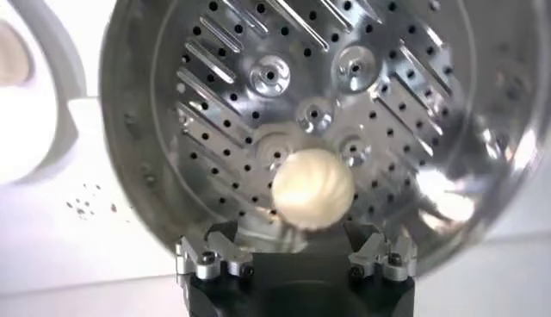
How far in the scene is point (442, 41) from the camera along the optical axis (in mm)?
226

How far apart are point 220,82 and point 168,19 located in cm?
5.9

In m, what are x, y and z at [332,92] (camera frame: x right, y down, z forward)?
(0.047, -0.060, 0.246)

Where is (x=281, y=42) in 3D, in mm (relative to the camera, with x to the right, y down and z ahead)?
(3, -96, 229)

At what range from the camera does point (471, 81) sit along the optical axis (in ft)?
0.778

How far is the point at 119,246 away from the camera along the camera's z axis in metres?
0.494

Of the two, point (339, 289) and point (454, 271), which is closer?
point (339, 289)

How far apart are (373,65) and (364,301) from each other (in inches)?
7.17

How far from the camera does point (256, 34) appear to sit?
0.226 m

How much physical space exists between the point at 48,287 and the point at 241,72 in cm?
57.7

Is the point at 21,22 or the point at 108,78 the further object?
the point at 21,22

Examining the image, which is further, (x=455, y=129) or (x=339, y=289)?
(x=455, y=129)

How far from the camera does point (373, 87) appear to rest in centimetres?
24.4

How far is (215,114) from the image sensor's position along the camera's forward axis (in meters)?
0.254

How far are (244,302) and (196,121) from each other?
0.565ft

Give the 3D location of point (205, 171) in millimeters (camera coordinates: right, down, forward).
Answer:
(-71, 10, 277)

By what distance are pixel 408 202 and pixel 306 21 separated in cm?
19.7

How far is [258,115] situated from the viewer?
0.256 m

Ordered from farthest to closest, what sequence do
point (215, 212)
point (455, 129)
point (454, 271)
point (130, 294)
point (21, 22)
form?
point (130, 294) → point (454, 271) → point (21, 22) → point (215, 212) → point (455, 129)

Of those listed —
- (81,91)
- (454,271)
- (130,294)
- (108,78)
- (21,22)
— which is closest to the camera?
(108,78)

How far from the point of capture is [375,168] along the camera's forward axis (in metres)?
0.277

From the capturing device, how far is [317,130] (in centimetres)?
26.2

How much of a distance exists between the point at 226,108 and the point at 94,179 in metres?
0.315
